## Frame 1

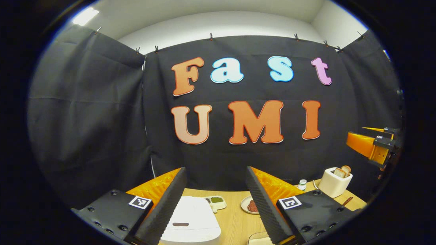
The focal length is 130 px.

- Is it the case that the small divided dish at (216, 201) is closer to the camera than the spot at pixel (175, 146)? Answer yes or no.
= yes
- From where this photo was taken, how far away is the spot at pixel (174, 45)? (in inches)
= 38.4
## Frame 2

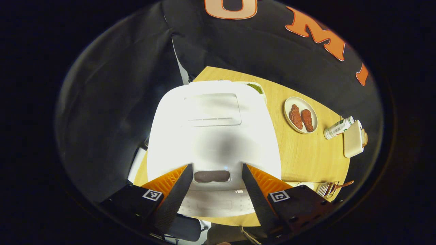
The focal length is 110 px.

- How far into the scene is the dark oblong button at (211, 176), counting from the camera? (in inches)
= 6.0
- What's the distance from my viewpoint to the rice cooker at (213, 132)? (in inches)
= 7.3
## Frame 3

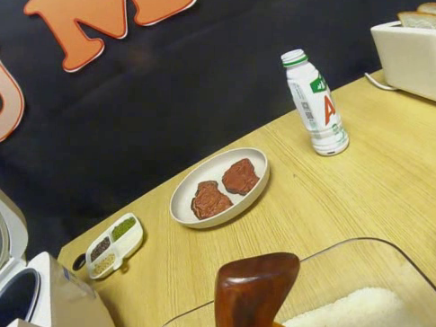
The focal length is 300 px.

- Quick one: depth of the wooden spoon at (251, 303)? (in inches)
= 3.3
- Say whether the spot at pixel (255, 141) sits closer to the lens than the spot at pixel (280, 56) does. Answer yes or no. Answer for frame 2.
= yes
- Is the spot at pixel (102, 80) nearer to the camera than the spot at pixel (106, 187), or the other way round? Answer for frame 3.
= spot at pixel (102, 80)
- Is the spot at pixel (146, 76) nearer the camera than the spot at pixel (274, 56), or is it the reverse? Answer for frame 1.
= spot at pixel (274, 56)
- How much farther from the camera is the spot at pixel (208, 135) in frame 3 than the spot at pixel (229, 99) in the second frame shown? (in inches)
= 20.0
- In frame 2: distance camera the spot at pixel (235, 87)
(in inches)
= 9.2
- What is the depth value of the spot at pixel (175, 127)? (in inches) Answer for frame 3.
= 27.8
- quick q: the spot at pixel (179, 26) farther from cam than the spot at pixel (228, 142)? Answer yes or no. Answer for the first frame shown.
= yes
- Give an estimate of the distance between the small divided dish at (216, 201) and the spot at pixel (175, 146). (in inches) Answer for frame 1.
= 22.6
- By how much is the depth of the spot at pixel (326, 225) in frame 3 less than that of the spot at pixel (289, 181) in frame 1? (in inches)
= 13.7
